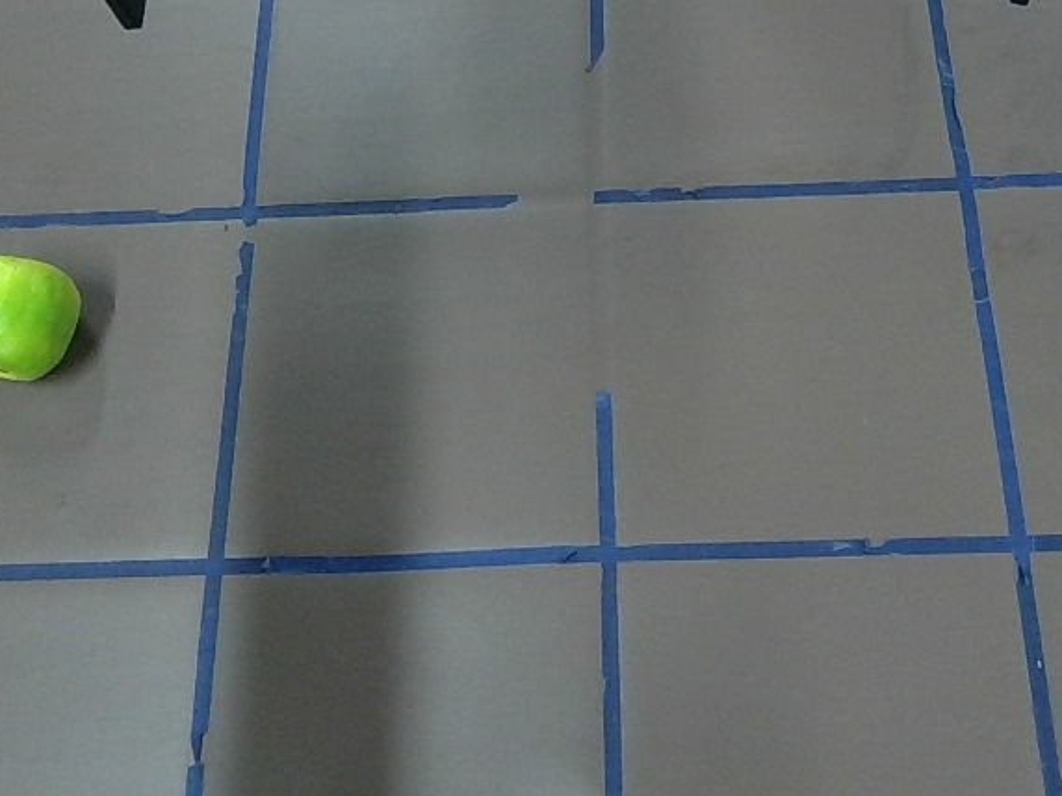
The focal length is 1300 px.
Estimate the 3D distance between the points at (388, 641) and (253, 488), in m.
0.130
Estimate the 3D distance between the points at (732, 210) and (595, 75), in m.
0.142
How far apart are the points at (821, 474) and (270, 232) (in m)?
0.400
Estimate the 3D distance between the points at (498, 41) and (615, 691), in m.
0.453
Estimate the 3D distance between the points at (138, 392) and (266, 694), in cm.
21.2
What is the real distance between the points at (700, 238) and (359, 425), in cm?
25.5
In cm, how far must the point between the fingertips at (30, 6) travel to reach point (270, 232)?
34.6
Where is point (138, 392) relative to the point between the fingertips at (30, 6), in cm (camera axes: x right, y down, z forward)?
-4.9, 20.5, 28.6
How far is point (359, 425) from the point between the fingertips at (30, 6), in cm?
36.5
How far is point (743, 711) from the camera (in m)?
0.745
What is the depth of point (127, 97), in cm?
94.0
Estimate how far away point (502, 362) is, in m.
0.838
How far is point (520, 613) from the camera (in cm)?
77.4
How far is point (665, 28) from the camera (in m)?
0.937
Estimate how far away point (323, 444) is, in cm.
82.8
